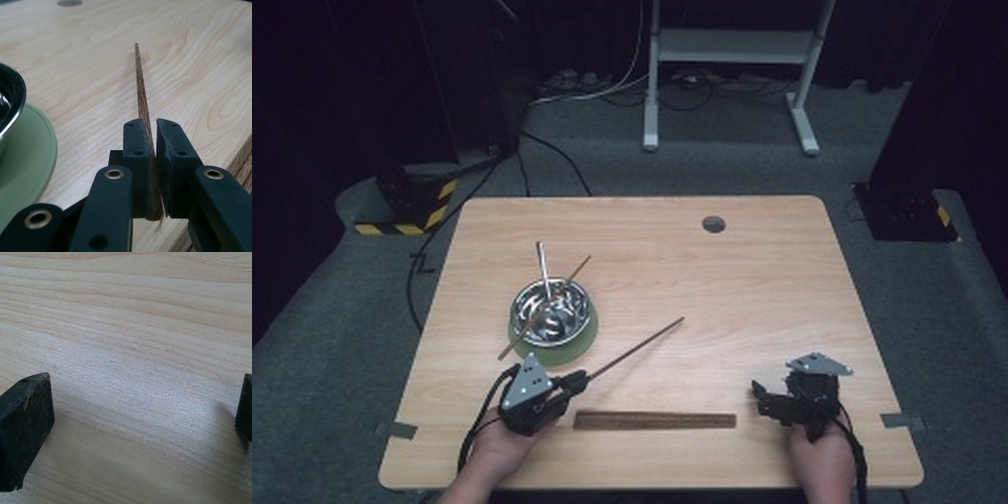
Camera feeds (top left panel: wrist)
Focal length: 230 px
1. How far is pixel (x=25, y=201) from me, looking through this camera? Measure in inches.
approximately 5.7 inches
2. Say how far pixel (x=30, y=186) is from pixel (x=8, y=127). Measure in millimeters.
approximately 49 millimeters
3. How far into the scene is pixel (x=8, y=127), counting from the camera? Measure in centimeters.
approximately 12.6 centimeters
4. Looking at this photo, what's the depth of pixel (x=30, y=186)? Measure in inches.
approximately 6.0 inches
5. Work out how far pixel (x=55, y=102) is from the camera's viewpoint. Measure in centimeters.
approximately 22.4 centimeters
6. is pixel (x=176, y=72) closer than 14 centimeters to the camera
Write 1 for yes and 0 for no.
0
